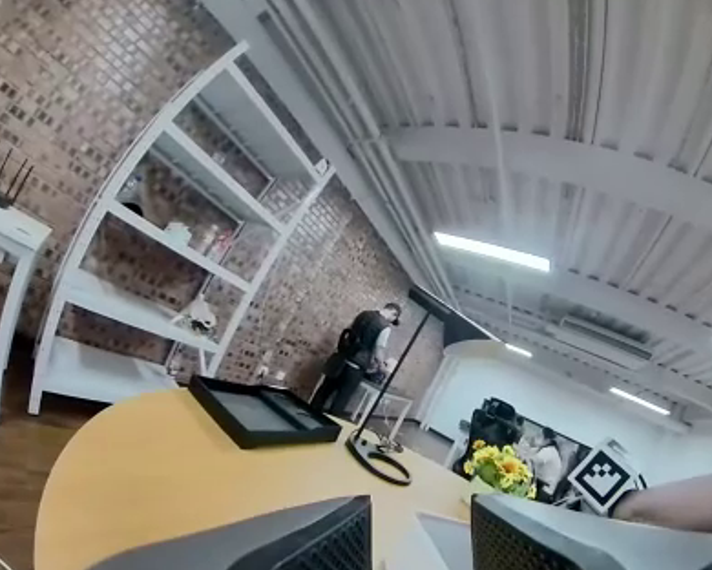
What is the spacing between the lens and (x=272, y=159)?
207.0 centimetres

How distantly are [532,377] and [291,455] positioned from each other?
5.143 meters

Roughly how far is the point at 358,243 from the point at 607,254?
273.7 cm

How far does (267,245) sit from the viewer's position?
2.533 meters

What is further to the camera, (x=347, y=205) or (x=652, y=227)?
(x=347, y=205)

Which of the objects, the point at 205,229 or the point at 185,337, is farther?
the point at 205,229

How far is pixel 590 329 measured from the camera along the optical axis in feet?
9.537

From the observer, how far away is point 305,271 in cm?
290.0

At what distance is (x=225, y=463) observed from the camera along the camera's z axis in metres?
0.355

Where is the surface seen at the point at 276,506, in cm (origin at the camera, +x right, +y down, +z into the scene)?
(-12.5, 28.5, 30.1)

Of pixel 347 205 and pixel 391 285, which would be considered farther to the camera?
pixel 391 285

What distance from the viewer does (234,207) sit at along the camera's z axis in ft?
6.519

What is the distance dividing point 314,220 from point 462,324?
2.440 m

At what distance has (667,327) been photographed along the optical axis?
1.821 meters

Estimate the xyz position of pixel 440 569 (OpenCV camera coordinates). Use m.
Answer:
(0.063, 0.258, 0.161)

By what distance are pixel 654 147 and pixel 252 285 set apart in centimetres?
281.3

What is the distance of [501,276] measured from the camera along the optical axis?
363.2cm

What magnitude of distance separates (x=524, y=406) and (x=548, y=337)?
1.381m

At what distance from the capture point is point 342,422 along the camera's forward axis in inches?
33.71

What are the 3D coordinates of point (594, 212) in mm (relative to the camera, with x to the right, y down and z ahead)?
(2029, -773, 1915)

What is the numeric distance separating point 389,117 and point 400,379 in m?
4.110

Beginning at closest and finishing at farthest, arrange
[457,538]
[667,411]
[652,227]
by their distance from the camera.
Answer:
[457,538]
[652,227]
[667,411]

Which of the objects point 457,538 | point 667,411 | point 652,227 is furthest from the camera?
point 667,411
